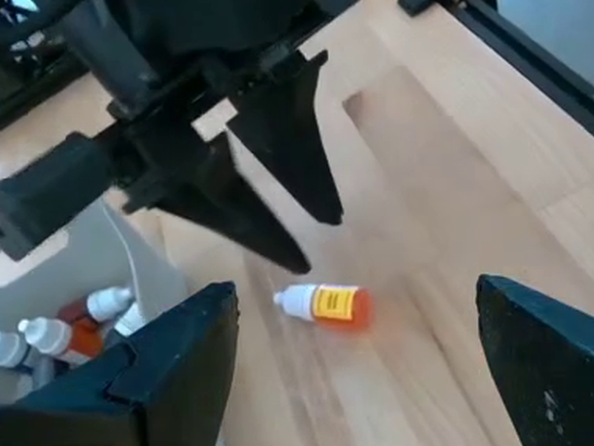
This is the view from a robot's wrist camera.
Operator: How much does the wrist need to advance for the fingertips to be even with the white cap at [2, 346] in cm? A rough figure will do.
Robot: 13 centimetres.
Operator: Is the gripper's aim off the bottle at [336, 305] by no more than 3 centimetres? Write 1 for yes and 0 for no.
Robot: 0
Operator: In tool terms, how much left/right and up/down until the tool tip points at the white cap at [2, 346] in cm? A rough figure will do.
Robot: Left 18 centimetres / down 11 centimetres.
Operator: Find the depth of the bottle at [336, 305]. [cm] A rough figure will do.
Robot: 23 centimetres.
